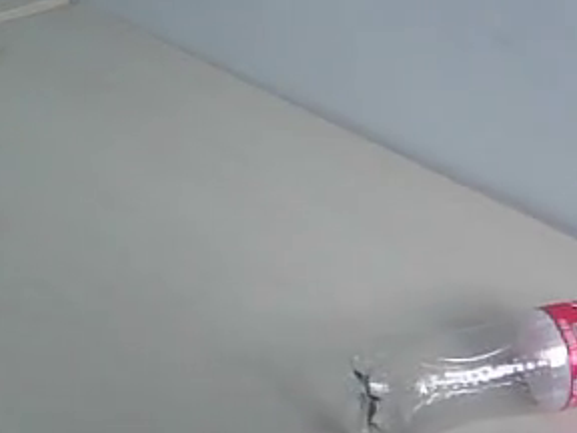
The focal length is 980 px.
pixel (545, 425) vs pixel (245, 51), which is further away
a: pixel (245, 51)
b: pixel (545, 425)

a

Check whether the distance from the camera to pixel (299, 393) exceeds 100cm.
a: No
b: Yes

a

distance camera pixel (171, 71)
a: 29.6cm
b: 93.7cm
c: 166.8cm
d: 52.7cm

b

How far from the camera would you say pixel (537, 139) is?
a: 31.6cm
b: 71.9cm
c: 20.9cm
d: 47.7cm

b

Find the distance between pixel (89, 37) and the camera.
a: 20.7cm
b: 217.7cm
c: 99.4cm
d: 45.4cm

c

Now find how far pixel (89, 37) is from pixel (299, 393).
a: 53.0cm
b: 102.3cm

a

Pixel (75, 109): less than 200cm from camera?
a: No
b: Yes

b

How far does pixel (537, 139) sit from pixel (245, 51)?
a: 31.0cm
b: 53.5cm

a

